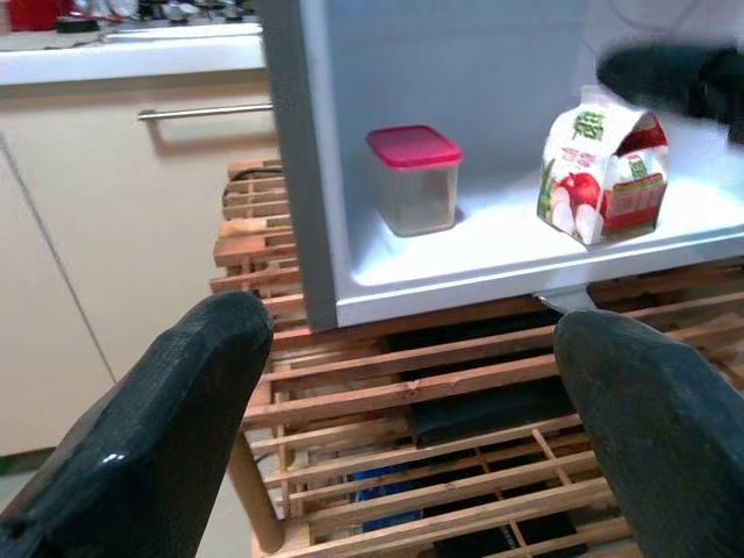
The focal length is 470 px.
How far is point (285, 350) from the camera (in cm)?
34.6
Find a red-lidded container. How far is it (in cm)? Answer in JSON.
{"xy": [413, 178], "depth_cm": 35.8}
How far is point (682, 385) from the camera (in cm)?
6.5
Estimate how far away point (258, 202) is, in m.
0.566
